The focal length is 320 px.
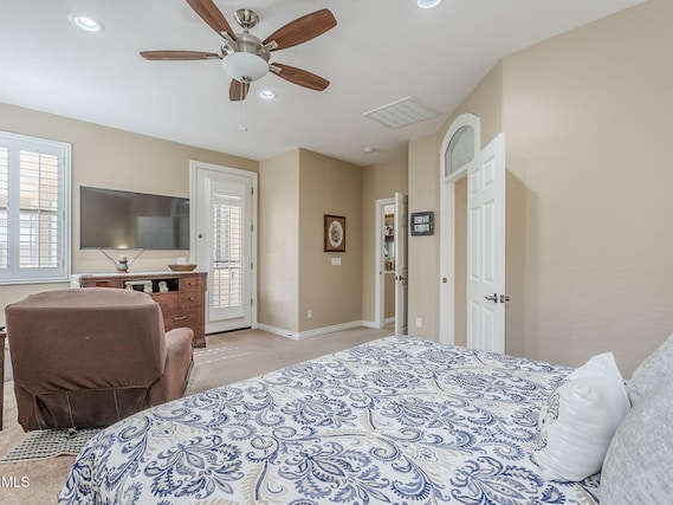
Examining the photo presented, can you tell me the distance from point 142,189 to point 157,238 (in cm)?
65

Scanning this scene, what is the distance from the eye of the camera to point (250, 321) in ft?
16.9

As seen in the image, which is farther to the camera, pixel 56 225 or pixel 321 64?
pixel 56 225

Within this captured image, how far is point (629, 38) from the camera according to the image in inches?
78.8

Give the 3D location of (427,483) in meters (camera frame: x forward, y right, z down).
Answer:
(0.79, 0.22, 0.56)

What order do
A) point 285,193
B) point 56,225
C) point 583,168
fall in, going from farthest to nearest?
point 285,193 → point 56,225 → point 583,168

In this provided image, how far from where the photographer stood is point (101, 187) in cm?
369

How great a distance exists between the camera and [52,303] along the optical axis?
1689mm

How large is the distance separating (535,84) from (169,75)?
2860 mm

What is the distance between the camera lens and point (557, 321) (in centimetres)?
224

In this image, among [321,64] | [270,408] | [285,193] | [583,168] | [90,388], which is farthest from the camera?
[285,193]

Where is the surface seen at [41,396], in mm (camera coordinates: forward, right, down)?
(1767, -1691, 828)

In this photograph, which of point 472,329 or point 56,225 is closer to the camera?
point 472,329

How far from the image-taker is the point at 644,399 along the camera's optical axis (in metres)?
0.85

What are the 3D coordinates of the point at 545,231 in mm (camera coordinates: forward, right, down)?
(2297, 1450, -148)

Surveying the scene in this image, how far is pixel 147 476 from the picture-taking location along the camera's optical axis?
0.80 m

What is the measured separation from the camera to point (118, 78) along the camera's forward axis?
2.69 meters

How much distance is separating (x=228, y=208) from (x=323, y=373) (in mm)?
3897

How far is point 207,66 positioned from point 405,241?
319cm

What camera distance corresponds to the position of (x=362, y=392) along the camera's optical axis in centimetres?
132

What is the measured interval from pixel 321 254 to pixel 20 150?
3699 millimetres

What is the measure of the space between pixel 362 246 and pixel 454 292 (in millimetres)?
2180

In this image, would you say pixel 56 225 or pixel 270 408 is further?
pixel 56 225
